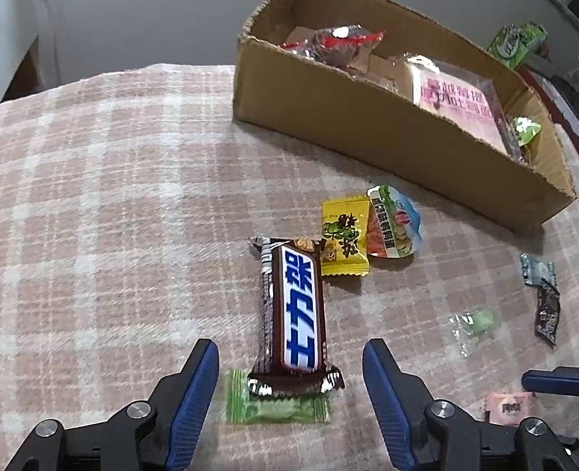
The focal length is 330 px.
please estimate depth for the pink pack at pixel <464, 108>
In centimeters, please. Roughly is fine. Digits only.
21
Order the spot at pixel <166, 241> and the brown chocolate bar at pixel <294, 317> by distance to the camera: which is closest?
brown chocolate bar at pixel <294, 317>
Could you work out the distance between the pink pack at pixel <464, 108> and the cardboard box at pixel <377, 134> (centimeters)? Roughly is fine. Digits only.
9
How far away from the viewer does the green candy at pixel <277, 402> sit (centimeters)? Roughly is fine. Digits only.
13
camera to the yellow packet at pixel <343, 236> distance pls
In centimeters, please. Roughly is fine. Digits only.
17
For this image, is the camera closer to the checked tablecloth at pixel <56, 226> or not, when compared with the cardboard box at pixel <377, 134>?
yes
